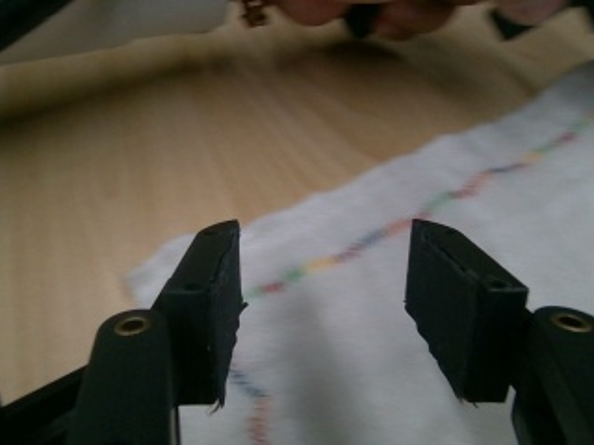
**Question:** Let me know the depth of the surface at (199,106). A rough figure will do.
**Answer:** About 200 millimeters

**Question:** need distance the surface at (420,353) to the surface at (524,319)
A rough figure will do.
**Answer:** About 75 millimeters

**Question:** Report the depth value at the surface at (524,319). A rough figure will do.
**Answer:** About 69 millimeters

